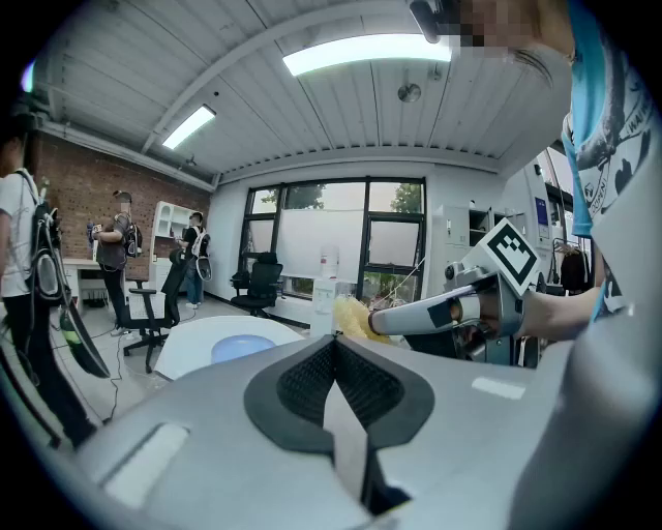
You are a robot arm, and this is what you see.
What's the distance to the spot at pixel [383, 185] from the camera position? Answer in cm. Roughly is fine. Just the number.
234
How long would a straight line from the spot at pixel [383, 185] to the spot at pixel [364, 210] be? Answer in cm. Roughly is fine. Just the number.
54
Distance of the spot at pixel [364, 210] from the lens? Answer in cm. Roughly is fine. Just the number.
237
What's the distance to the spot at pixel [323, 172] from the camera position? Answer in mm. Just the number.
2348
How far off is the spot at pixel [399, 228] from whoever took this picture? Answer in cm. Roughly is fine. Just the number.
227
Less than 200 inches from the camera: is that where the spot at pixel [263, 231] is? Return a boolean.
true
